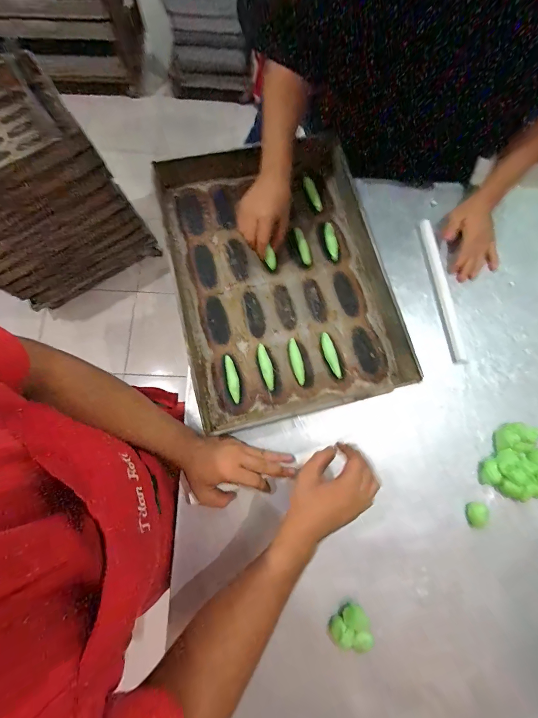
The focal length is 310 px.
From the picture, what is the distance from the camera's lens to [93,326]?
4.538 feet

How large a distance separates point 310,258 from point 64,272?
1.038 metres

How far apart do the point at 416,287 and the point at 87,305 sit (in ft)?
4.276

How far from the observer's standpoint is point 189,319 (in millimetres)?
565

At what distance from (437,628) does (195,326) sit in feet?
2.005

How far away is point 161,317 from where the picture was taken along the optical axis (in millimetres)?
1486

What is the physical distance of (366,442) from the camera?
0.538 m

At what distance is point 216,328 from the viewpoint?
55.9 centimetres

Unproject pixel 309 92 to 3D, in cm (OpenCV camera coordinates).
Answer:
(6.6, -42.8, 49.8)

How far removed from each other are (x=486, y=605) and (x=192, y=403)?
0.548m

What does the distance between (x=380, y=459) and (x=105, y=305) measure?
1.307m

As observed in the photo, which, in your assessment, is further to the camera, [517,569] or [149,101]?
[149,101]

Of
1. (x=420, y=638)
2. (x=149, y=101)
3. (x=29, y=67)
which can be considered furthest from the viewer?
(x=149, y=101)

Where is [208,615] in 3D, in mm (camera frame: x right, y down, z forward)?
(-69, 295, 356)

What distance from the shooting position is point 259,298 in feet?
1.881

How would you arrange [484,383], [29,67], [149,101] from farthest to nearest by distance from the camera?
[149,101], [29,67], [484,383]

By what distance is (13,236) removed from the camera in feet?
2.990

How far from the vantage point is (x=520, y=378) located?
549 mm

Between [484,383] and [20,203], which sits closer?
[484,383]

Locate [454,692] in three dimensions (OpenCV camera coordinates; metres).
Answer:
(0.257, 0.461, 0.427)

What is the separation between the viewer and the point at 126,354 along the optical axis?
4.862 ft

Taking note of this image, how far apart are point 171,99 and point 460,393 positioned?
1.742m

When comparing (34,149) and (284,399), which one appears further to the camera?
(34,149)
